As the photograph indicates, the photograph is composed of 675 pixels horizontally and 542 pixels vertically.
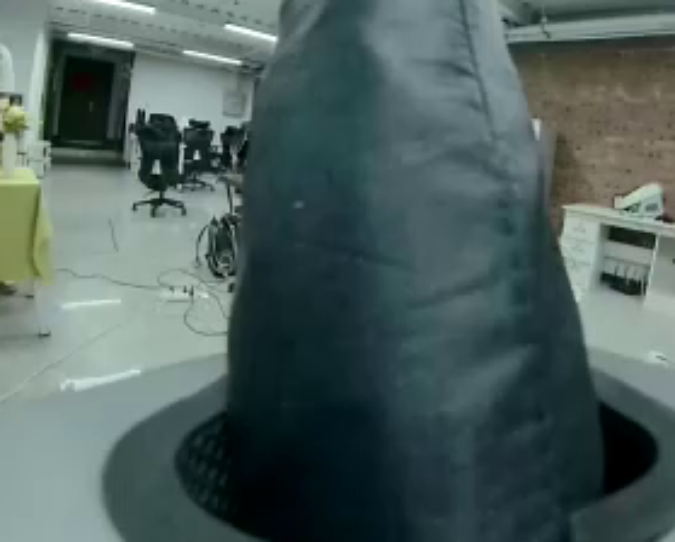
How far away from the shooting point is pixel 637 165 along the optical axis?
2.551 metres

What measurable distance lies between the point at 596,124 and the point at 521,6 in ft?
4.907

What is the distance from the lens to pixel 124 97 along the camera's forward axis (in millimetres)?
4914

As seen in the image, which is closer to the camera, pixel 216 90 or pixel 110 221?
pixel 110 221

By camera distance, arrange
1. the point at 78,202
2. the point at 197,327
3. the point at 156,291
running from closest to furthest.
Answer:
the point at 197,327, the point at 156,291, the point at 78,202

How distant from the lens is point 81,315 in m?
1.906

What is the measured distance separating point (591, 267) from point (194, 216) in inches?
161.11

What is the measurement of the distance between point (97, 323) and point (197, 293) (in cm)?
63.6

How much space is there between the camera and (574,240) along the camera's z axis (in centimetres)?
277.8

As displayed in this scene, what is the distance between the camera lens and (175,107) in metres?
5.016

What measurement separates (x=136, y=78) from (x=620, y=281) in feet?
21.244

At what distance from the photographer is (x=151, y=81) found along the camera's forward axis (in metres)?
4.684

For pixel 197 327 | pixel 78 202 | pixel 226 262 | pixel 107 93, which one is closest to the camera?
pixel 197 327

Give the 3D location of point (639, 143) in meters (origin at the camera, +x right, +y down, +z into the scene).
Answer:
(2.756, -1.034, 2.481)

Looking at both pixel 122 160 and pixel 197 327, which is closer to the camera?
pixel 197 327

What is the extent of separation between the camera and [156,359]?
67.25 inches

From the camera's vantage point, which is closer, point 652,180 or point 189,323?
point 189,323

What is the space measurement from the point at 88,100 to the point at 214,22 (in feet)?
7.443

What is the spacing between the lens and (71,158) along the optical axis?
498.3 centimetres

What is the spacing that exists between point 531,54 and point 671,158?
1.851m

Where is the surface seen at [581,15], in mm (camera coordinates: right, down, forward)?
(2563, -2628, 2660)

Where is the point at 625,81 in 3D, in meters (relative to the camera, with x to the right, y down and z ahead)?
(2.683, -1.668, 2.415)

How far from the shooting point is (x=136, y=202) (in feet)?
13.925
